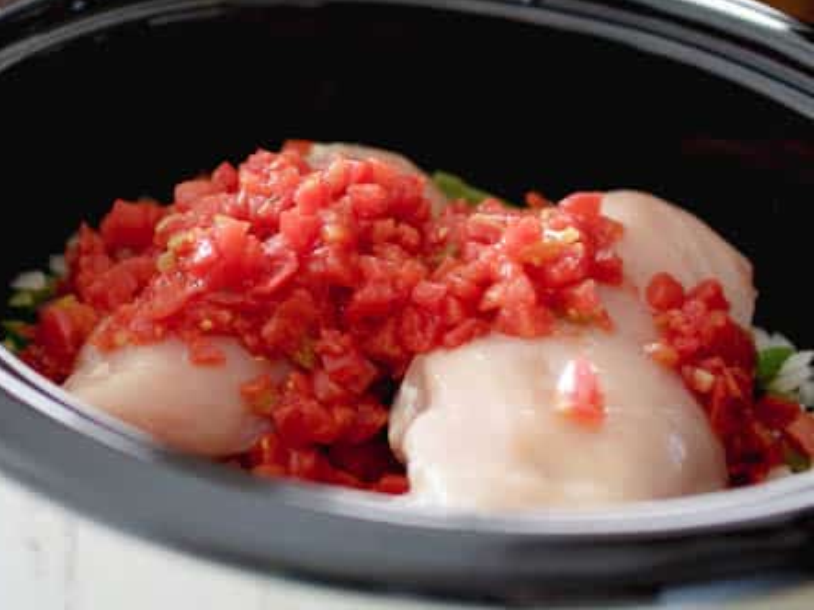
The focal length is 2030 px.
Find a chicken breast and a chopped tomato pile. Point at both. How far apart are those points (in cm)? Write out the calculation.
Chicken breast: pixel (515, 394), depth: about 55.3 cm
Chopped tomato pile: pixel (324, 293), depth: about 59.2 cm
Gap across the image: about 5.7 cm
Depth gap = 59.2 - 55.3 = 3.9 cm
Straight-line distance = sqrt(gap across the image^2 + depth gap^2) = sqrt(5.7^2 + 3.9^2) = 6.9 cm
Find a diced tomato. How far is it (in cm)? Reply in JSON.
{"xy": [581, 394], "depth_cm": 55.1}
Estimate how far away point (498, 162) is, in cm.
70.4
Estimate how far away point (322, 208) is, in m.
0.60
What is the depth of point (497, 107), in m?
0.69
